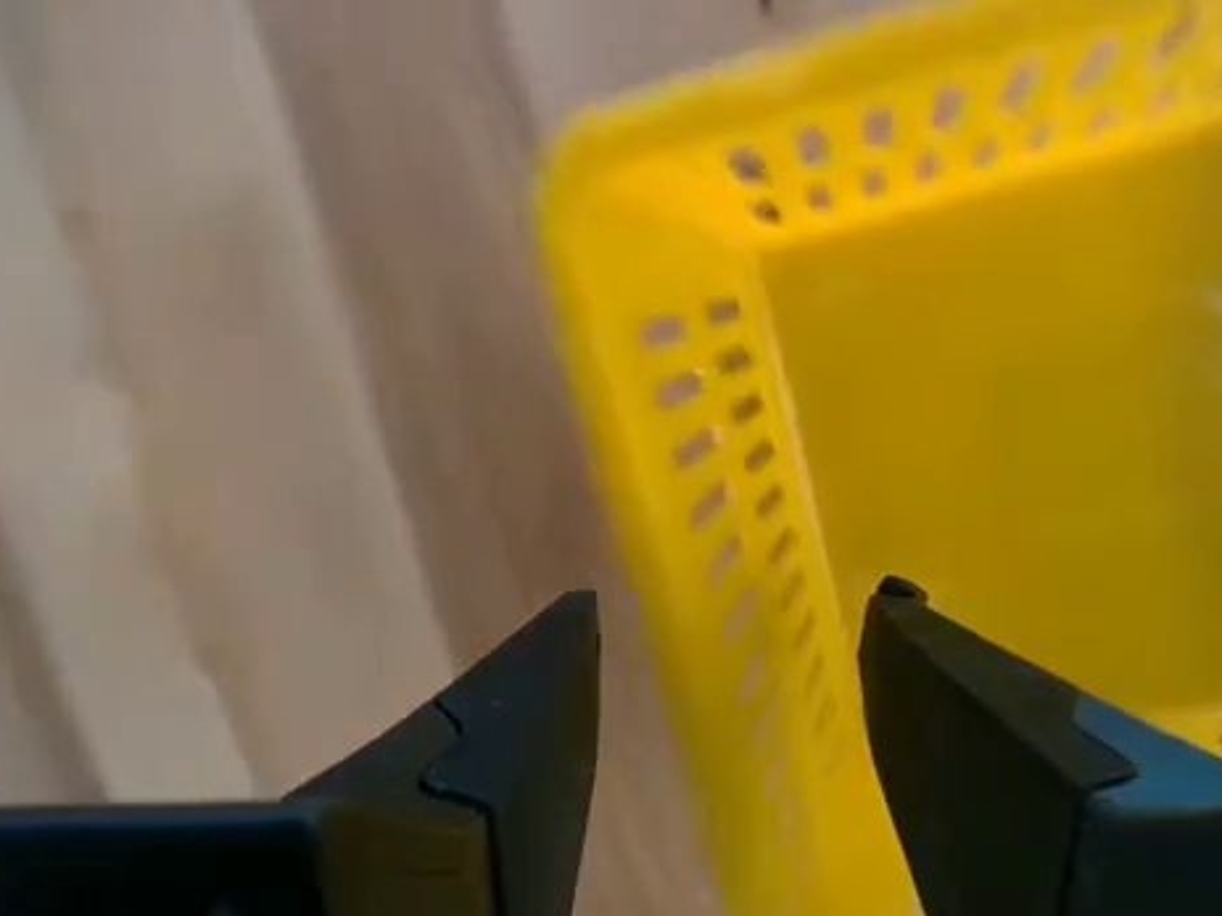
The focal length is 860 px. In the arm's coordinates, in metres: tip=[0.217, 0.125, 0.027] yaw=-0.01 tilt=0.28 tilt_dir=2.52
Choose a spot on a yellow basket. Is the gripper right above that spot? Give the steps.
Yellow basket: at (1041, 252)
Spot straight below the gripper: (757, 572)
Error right in the picture ~ 0.040 m
Error up in the picture ~ 0.047 m
Picture right, in the arm's axes = (cos(yaw), sin(yaw)) = (cos(-0.01), sin(-0.01)) = (1.000, -0.010)
Picture up, in the arm's axes = (-sin(yaw), cos(yaw)) = (0.010, 1.000)
Move = error right * picture right + error up * picture up = 0.040 * (1.000, -0.010) + 0.047 * (0.010, 1.000) = (0.040, 0.047) m
New position = tip + move = (0.217, 0.125) + (0.040, 0.047) = (0.257, 0.172) m
Distance to move = sqrt(0.040**2 + 0.047**2) = 0.062 m
Lined up (within 0.02 m)? 0.062 >= 0.02, so no
